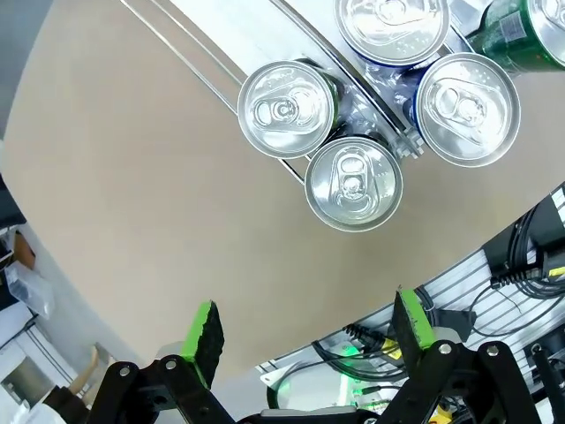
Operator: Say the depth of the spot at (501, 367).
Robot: 0.079 m
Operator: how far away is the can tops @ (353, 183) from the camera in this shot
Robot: 0.163 m
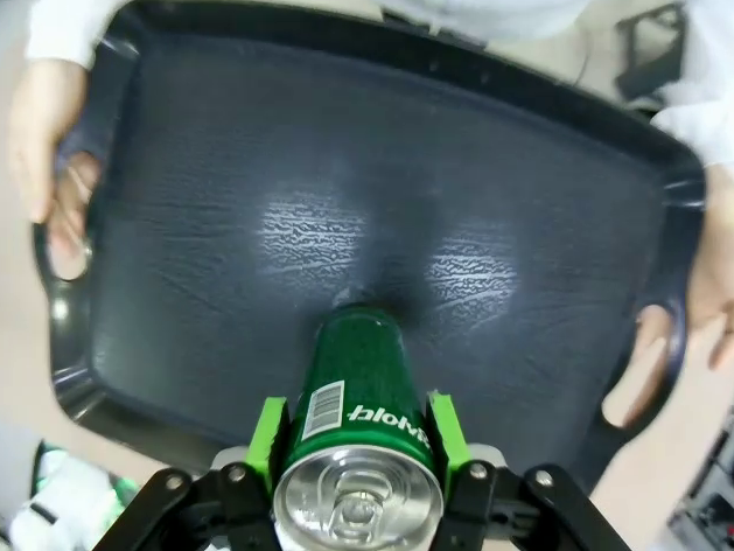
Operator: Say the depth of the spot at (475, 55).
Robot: 0.200 m
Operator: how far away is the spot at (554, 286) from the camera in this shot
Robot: 0.251 m
